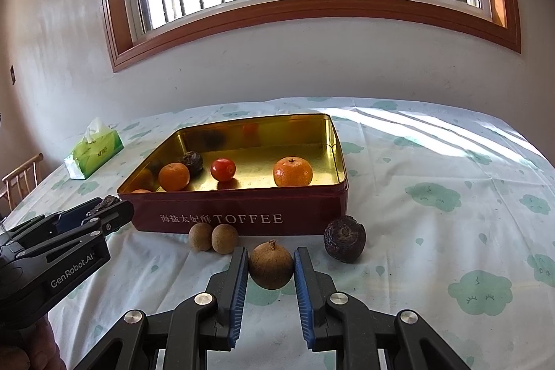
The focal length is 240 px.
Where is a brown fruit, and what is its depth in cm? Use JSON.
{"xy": [271, 262], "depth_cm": 11.2}
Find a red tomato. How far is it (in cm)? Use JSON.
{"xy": [222, 169], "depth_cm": 27.7}
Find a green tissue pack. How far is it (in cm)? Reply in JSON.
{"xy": [101, 141], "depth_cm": 42.0}
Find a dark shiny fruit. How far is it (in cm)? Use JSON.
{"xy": [345, 235], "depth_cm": 17.1}
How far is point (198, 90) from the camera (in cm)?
73.5
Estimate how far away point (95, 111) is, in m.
0.927
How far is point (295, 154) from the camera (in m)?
0.322
